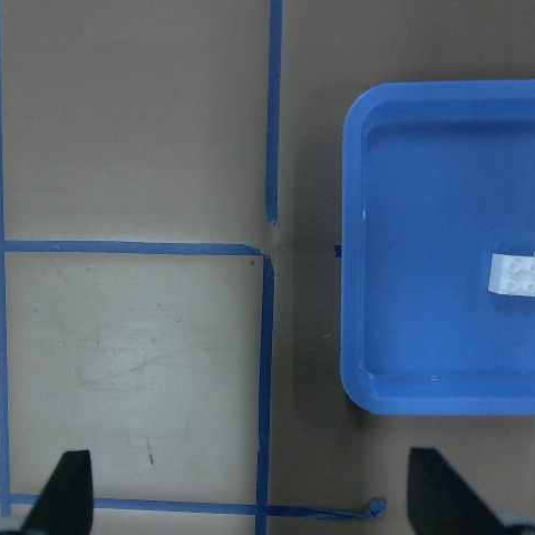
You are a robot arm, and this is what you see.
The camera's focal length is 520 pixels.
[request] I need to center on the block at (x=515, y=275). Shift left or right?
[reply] right
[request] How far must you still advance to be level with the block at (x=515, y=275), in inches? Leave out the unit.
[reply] 10.3
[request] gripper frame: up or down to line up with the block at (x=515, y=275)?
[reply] up
